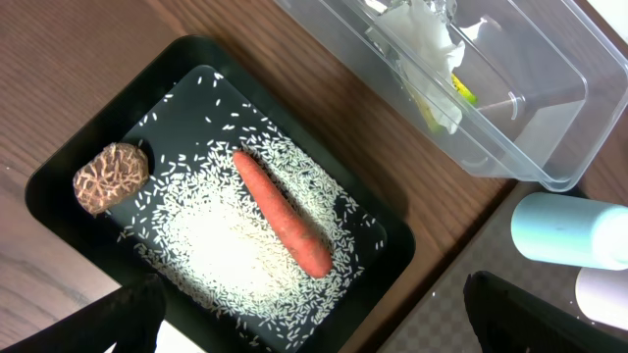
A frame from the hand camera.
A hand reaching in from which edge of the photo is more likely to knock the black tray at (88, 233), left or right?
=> Left.
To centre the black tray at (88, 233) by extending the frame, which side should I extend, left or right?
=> Left.
